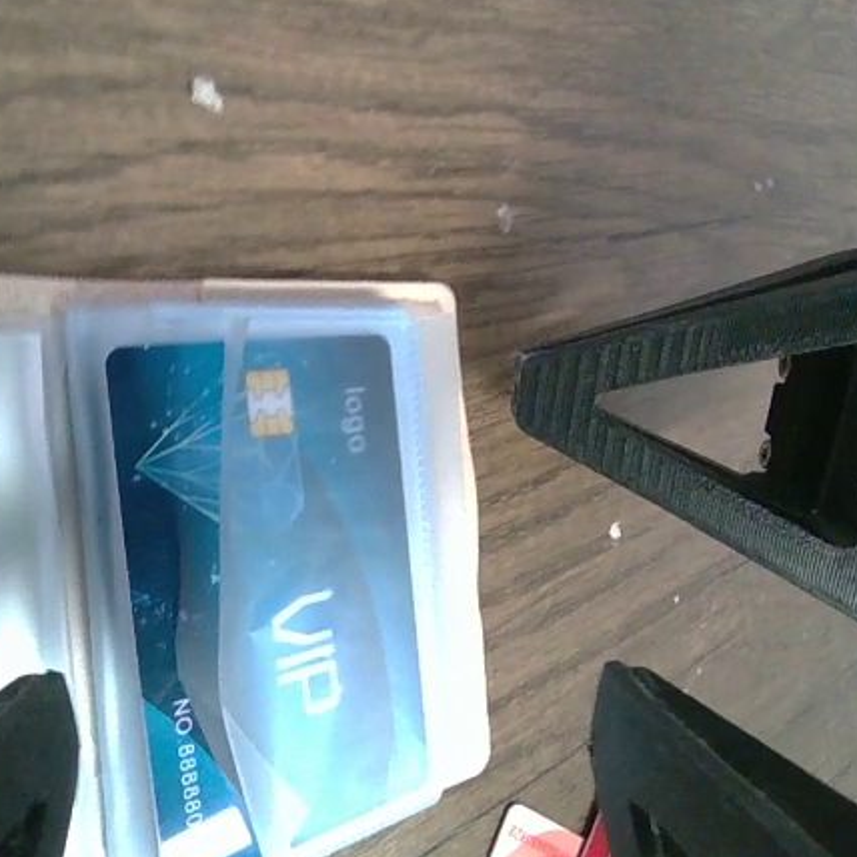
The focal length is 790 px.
lateral correction for the blue credit card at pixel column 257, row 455: Left.
lens-to-blue credit card distance: 12.9 centimetres.
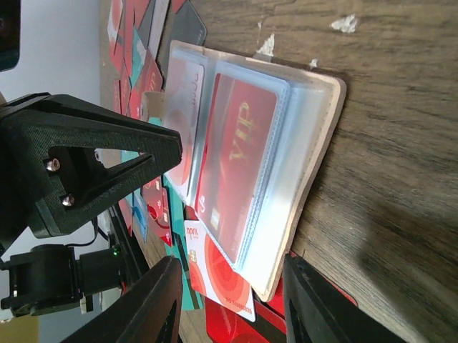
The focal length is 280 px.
lateral correction for the white-and-red card at pixel column 213, row 279: Left.
lens-to-white-and-red card at pixel column 213, row 279 distance: 18.6 centimetres.
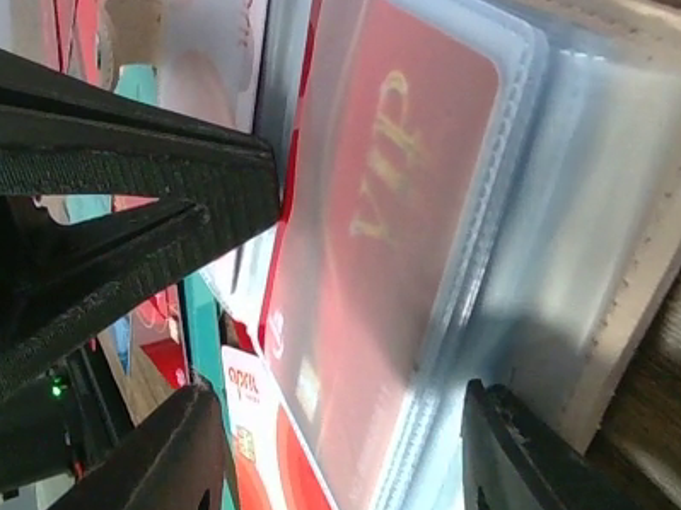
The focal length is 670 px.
lens-to-red VIP card at pixel column 396, row 98 distance: 9.6 centimetres.
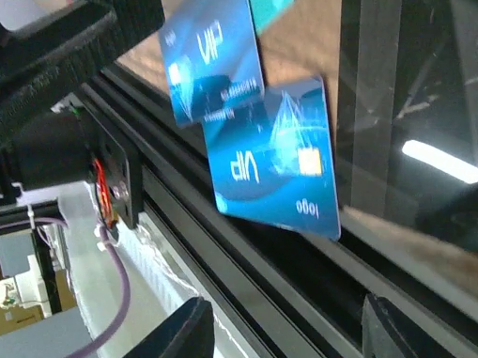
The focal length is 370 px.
lens-to-blue credit card at pixel column 268, row 145 distance: 14.3 centimetres.
